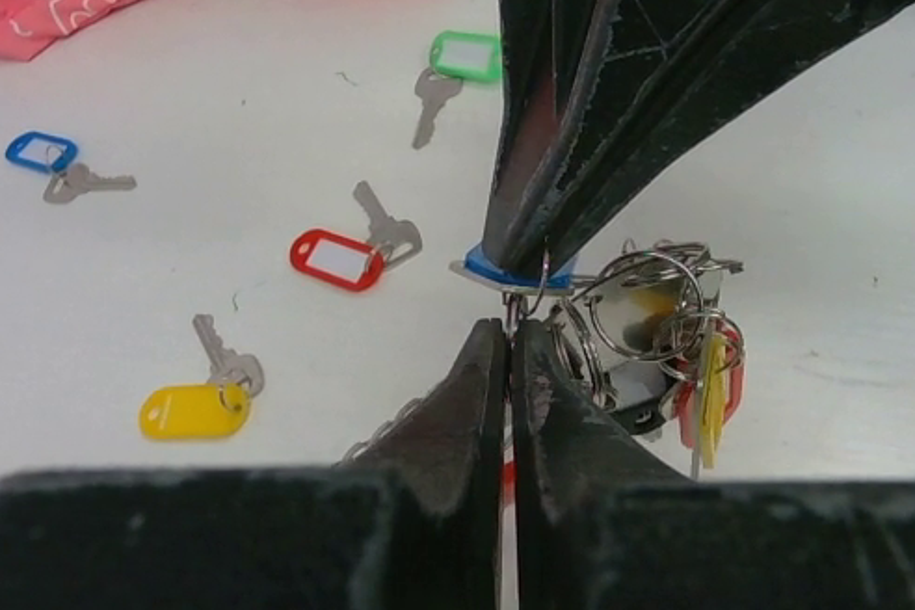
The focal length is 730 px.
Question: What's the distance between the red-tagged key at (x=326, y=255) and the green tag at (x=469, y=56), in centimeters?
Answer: 12.4 cm

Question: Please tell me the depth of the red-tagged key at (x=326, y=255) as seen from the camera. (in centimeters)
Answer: 32.4 cm

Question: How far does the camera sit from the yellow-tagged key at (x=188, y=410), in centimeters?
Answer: 29.3 cm

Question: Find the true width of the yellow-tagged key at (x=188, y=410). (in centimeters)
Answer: 2.1 cm

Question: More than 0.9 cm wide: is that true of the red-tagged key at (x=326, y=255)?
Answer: yes

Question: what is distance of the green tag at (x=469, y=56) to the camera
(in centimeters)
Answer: 36.6 cm

